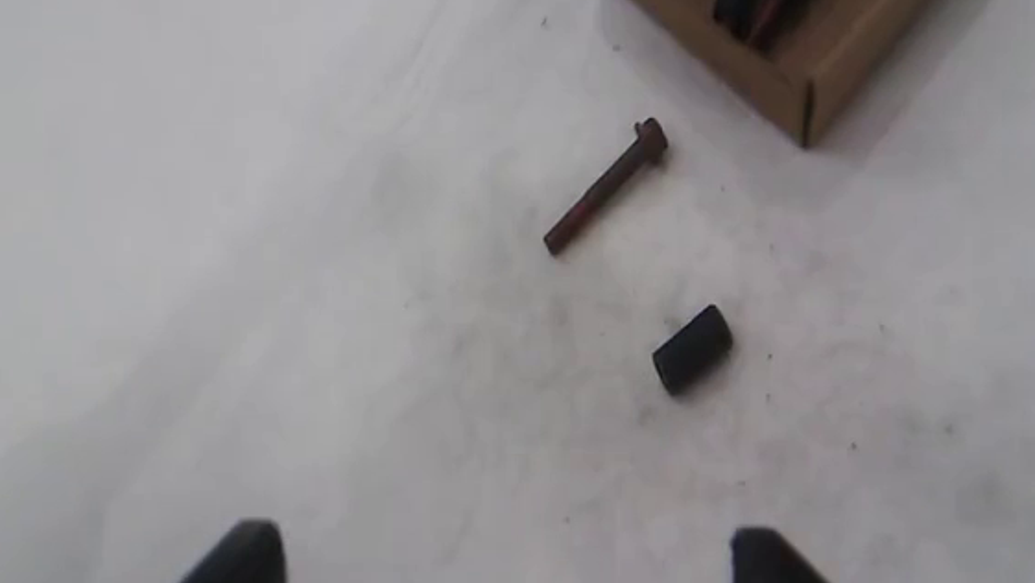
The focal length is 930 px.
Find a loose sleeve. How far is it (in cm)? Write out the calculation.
Position in the image: (690, 349)
Edges: (661, 380), (727, 323)
Size in pixels = √((727 − 661)² + (380 − 323)²) = 87 px
Real size ≈ 3.3 cm
Depth = focal length × real size ÷ size in pixels = 930 × 3.3 ÷ 87 = 35.3 cm
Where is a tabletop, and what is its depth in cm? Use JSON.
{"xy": [202, 189], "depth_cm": 46.0}
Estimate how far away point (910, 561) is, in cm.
32.3
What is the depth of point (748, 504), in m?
0.340
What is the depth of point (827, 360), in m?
0.345
